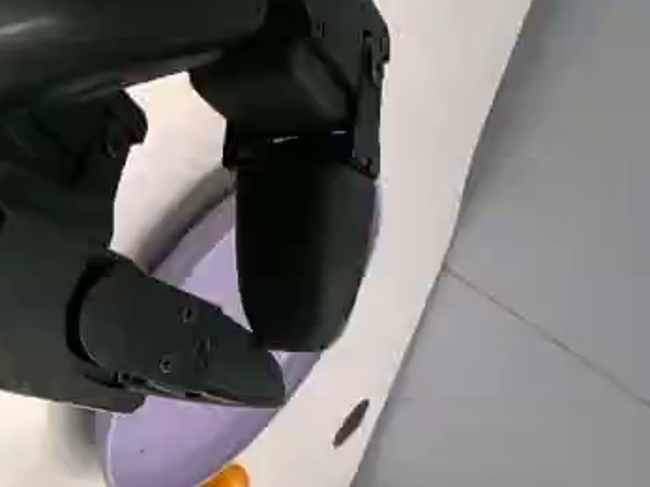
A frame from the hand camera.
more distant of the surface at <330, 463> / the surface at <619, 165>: The surface at <330, 463>
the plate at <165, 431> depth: 0.38 m
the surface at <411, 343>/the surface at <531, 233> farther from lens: The surface at <411, 343>
